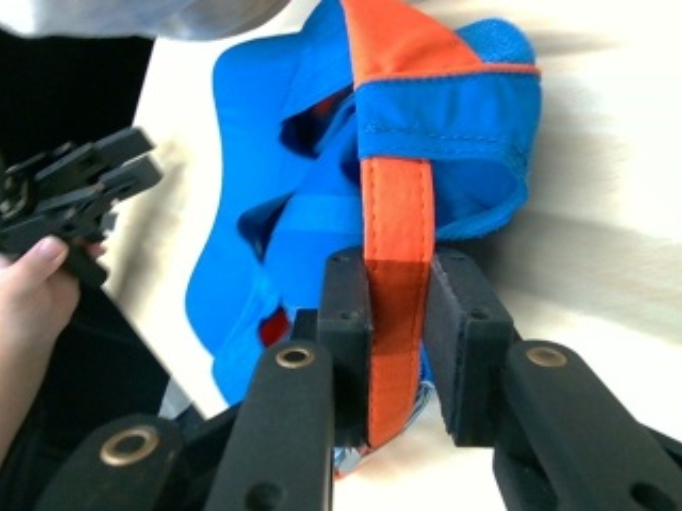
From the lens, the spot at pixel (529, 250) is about 15 centimeters away.
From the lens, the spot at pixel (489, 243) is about 16 centimeters away.
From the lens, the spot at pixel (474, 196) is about 11 centimeters away.
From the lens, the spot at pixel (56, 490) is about 5 centimeters away.
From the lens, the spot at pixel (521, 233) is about 15 centimeters away.
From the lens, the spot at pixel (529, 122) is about 10 centimeters away.
